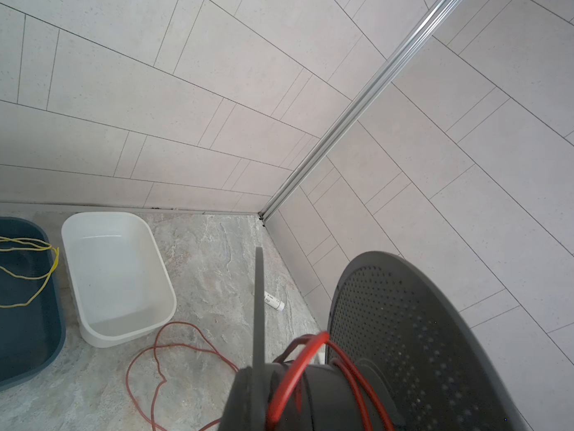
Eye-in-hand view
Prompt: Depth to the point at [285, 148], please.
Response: 846 mm.

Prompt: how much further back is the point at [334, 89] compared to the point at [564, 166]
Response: 143 mm.

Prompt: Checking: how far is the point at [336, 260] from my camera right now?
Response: 898 mm.

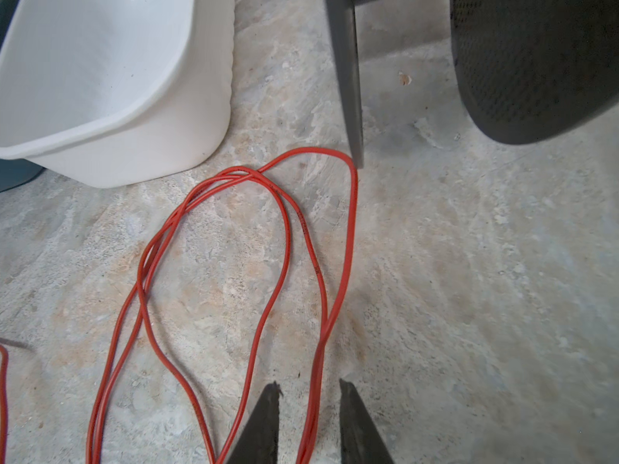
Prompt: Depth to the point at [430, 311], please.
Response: 132 mm.

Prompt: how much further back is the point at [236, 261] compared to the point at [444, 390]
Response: 50 mm.

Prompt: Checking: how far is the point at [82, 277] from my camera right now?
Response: 199 mm.

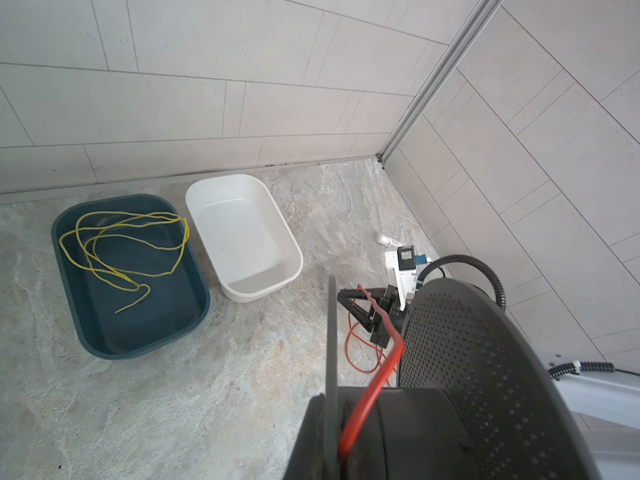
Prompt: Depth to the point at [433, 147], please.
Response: 819 mm.

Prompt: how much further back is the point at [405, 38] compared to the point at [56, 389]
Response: 261 mm.

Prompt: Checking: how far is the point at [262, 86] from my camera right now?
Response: 552 mm.

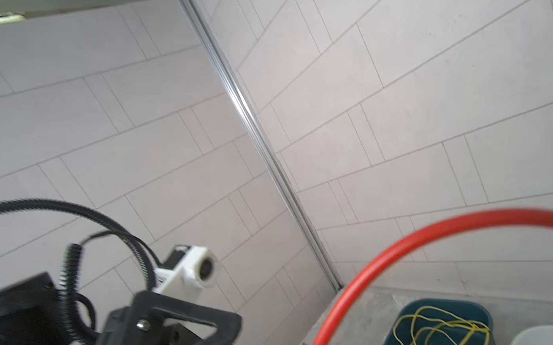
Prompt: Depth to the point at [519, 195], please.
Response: 418 mm.

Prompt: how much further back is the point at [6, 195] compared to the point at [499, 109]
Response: 146 mm.

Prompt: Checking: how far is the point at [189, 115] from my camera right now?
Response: 768 mm.

